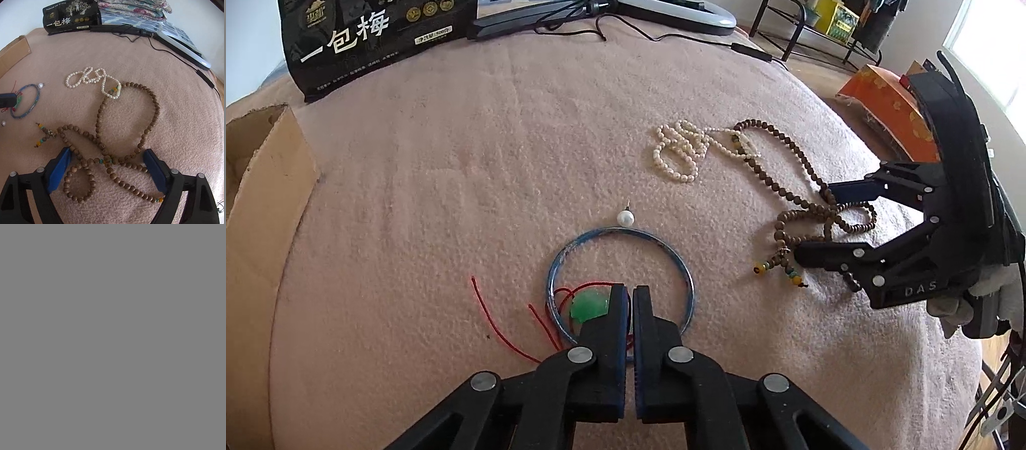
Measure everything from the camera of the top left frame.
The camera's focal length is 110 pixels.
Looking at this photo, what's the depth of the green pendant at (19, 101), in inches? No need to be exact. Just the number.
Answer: 5
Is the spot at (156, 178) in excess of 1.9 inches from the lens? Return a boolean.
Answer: true
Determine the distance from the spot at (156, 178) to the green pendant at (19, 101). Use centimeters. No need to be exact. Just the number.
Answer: 23
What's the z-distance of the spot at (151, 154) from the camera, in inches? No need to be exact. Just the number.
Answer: 4
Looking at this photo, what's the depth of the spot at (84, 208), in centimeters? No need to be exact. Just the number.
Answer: 7
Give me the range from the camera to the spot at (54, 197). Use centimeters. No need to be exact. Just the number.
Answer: 8
